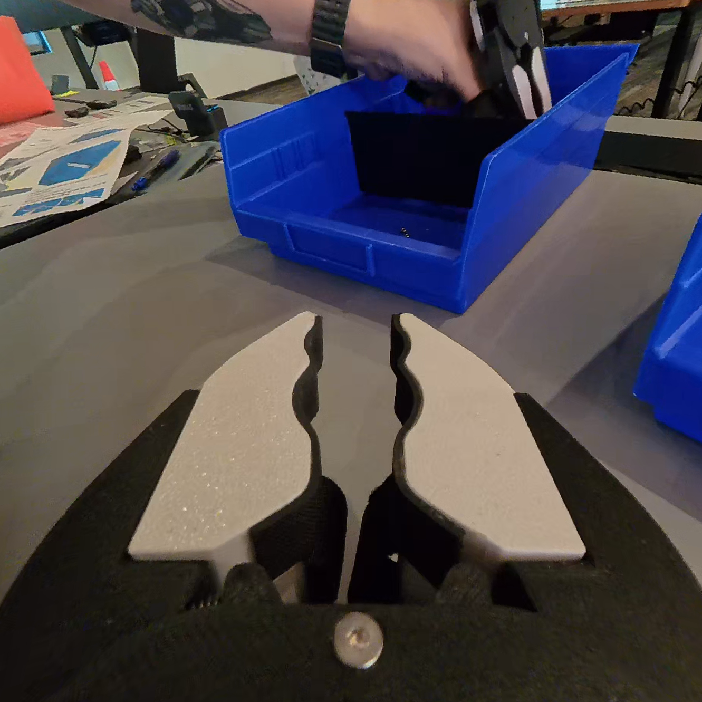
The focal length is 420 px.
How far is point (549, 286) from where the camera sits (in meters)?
0.286

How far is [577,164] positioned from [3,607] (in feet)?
1.367

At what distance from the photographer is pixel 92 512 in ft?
0.227

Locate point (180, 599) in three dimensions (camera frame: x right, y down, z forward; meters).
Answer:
(-0.023, 0.033, 0.058)

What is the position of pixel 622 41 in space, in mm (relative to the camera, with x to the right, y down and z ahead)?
(1190, -1351, 1815)

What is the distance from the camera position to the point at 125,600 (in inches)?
2.28

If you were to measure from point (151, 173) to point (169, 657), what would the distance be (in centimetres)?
72.7

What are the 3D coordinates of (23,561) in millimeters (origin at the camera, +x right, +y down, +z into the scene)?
(-144, 93, 192)

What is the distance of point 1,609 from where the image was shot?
2.26 inches

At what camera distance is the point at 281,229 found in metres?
0.314

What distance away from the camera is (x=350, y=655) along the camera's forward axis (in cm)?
5.3

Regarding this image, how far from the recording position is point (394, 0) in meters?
0.332

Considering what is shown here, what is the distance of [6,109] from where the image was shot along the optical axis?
4.542 feet

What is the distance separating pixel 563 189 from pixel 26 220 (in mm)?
639

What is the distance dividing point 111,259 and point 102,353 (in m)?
0.156

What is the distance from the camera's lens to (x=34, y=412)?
266 mm
